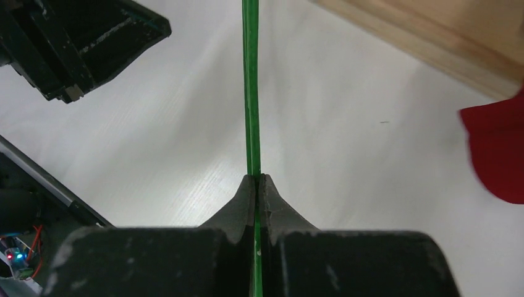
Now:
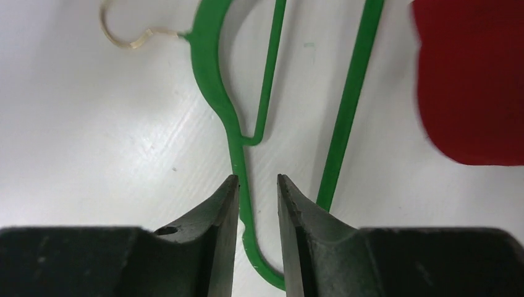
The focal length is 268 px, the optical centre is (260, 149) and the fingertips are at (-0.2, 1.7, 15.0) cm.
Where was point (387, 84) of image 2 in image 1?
[443, 149]
